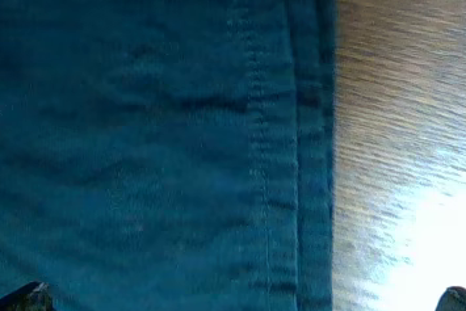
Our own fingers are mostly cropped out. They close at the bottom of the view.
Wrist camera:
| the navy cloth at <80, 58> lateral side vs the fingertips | left |
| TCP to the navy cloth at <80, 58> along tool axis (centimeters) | 5.8 |
